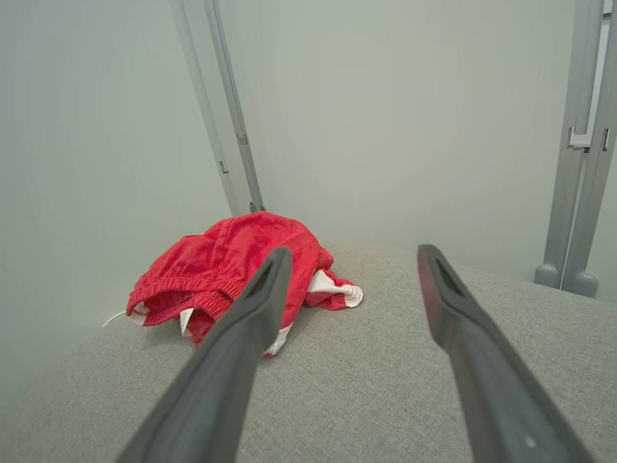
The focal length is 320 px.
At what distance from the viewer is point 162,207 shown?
33.60 inches

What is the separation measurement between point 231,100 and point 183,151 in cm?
37.6

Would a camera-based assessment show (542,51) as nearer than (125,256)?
Yes

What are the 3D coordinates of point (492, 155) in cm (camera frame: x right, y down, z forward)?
(36.1, -14.8, 58.3)

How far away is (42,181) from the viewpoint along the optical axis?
0.691 m

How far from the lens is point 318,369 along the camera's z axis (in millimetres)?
287

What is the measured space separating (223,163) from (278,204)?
0.278m

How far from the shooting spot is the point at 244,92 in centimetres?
112.6

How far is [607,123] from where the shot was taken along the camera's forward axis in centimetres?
43.6

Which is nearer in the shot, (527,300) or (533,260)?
(527,300)

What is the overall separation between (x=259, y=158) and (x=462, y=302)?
1171 mm

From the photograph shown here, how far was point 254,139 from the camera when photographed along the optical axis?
1.179 m

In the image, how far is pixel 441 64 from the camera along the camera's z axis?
599 millimetres

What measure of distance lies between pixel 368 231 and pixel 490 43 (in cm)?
53.4

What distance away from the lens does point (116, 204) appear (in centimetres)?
78.9

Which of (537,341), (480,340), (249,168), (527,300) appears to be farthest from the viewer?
(249,168)

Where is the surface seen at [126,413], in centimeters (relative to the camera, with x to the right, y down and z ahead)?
(-16.3, 16.4, 30.0)

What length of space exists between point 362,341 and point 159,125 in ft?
2.451

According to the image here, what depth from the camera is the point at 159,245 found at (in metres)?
0.869

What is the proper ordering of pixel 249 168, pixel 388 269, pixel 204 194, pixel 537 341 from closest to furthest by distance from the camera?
1. pixel 537 341
2. pixel 388 269
3. pixel 204 194
4. pixel 249 168

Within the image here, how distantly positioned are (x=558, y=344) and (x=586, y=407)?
64 millimetres

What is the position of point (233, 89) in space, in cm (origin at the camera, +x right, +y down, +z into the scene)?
(-25.8, -49.8, 114.0)

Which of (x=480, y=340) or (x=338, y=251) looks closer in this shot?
(x=480, y=340)
